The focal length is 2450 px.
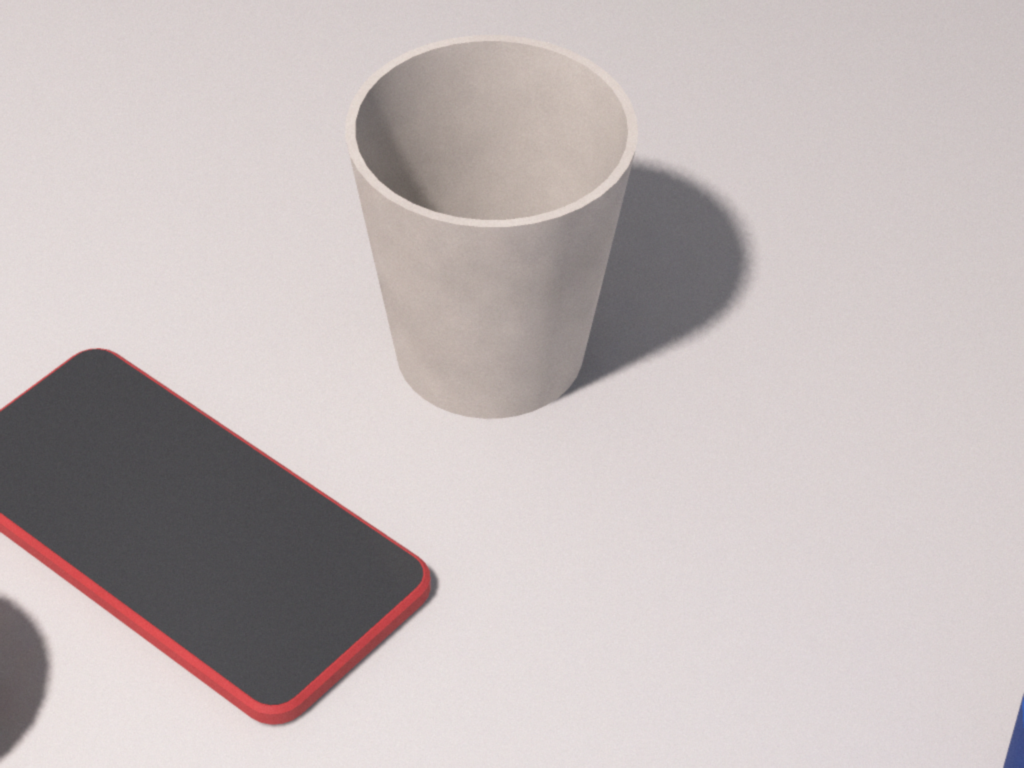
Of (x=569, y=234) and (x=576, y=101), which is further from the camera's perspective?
(x=576, y=101)

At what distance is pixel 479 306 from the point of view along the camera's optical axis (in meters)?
0.730

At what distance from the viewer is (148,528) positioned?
73.4 centimetres

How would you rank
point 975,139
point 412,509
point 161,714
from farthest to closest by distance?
point 975,139 → point 412,509 → point 161,714

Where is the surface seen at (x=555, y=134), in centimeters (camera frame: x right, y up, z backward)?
(1.4, 7.9, -77.1)

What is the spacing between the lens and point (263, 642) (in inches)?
27.78

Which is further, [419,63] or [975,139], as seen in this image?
[975,139]

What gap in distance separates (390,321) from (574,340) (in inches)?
2.30

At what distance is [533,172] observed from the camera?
2.573ft

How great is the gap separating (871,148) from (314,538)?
0.266 metres

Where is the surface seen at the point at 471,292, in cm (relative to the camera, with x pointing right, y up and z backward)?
(-1.2, 2.7, -72.5)

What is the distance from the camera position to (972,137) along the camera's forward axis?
87.4 cm

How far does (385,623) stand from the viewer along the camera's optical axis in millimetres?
712

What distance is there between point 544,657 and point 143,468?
13.9 cm

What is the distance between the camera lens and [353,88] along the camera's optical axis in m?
0.889

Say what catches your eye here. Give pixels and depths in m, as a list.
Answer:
- cup [490, 159]: 0.784 m

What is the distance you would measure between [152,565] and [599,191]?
0.172 m

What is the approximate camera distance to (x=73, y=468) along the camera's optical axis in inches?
29.54
